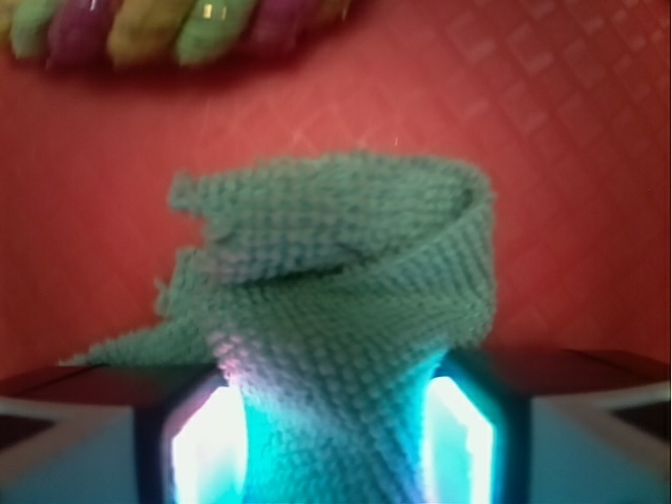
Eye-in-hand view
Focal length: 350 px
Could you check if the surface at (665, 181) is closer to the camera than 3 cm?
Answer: nope
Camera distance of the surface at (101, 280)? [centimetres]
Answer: around 6 cm
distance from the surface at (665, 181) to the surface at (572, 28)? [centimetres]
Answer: around 4 cm
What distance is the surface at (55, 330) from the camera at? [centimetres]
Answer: around 7 cm
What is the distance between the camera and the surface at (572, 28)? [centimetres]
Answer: around 7 cm
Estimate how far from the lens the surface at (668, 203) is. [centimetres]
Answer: around 7 cm
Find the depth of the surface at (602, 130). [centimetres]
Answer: around 7 cm
